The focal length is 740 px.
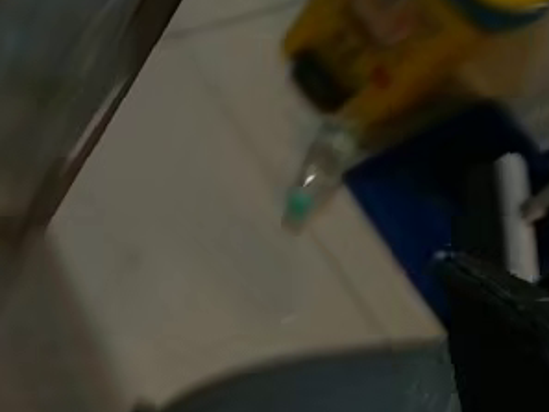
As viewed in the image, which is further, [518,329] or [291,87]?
[291,87]

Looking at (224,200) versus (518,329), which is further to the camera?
(224,200)

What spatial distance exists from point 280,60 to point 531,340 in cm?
103.6

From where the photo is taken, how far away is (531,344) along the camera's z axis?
0.091 metres

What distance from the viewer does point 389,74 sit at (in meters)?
1.007

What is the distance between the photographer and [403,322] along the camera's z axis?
39.02 inches

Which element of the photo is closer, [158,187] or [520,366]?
[520,366]

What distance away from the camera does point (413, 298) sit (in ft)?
3.334

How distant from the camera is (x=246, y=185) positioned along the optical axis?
3.154 feet

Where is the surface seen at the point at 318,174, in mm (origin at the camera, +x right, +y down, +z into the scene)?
(56, -42, 1003)

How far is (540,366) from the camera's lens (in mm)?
88

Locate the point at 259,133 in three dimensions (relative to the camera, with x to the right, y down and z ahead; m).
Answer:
(-0.022, -0.098, 1.012)

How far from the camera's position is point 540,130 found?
111.6 centimetres

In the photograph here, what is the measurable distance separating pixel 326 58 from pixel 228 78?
0.143 meters

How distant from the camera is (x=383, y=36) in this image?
98.3 cm

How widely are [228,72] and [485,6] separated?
33.9 cm

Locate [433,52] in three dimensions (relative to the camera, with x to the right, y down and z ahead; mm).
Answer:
(196, -192, 963)

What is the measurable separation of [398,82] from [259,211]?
25.4 centimetres

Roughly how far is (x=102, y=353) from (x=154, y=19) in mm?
422

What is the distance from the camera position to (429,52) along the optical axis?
0.964 meters

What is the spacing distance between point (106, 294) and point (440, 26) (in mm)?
511
